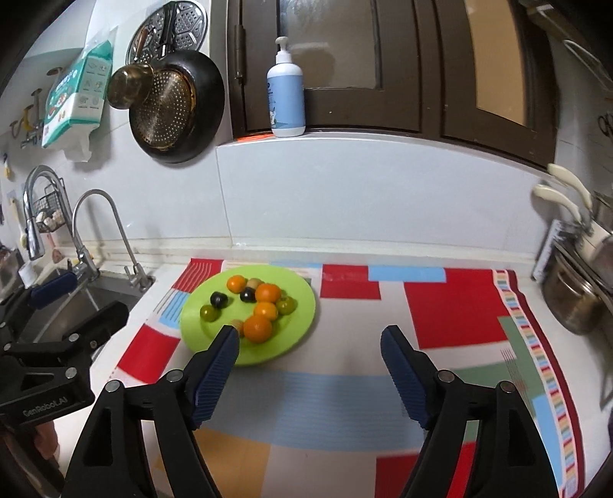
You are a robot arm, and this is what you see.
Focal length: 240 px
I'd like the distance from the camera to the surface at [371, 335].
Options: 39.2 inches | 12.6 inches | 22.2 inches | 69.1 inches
12.6 inches
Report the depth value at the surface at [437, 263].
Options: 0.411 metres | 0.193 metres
0.411 metres
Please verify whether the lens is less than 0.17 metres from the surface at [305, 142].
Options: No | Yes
No
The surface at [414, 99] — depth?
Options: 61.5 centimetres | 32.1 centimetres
32.1 centimetres
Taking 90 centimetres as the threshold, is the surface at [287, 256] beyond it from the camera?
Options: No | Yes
No
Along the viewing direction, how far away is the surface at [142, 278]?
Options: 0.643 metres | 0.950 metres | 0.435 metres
0.435 metres
